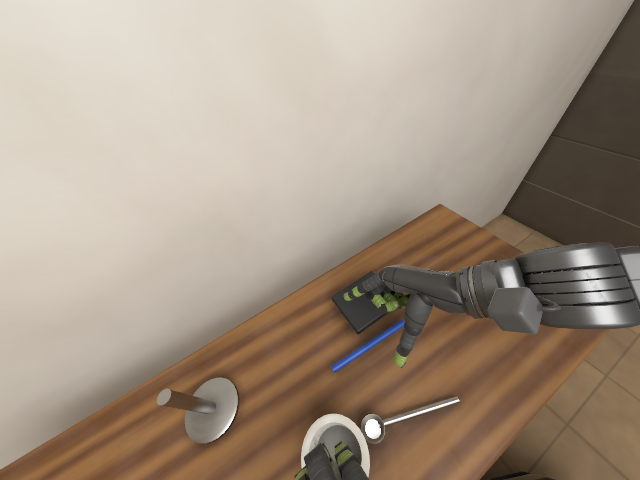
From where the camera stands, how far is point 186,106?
13.56 inches

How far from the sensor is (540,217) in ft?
4.738

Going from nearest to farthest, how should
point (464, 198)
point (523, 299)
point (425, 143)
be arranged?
point (523, 299)
point (425, 143)
point (464, 198)

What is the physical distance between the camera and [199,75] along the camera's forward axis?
1.087ft

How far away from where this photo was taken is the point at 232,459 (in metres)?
0.347

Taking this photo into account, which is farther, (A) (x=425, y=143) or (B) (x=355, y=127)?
(A) (x=425, y=143)

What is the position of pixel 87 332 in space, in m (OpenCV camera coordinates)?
(-0.488, 0.194, 0.481)

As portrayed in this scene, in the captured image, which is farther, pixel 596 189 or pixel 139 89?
pixel 596 189

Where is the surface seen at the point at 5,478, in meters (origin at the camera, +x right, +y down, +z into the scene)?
(-0.504, 0.382, 0.367)

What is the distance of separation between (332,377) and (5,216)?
1.755 ft

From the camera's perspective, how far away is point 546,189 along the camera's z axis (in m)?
1.349

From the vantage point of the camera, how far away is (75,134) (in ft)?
0.988

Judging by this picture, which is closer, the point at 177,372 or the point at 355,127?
the point at 177,372

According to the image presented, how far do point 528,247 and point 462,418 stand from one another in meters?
1.553

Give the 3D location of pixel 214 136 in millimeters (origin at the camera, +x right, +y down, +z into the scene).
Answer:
(-179, -176, 388)

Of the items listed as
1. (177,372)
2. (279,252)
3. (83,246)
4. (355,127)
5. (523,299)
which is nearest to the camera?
(523,299)

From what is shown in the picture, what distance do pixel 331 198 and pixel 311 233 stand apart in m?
0.118

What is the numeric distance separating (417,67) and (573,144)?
1250mm

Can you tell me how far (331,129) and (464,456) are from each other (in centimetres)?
59.8

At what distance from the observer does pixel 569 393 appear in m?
0.952

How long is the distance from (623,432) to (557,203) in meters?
1.079

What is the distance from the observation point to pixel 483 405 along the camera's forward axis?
351 mm

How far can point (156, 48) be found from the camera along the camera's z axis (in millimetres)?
294
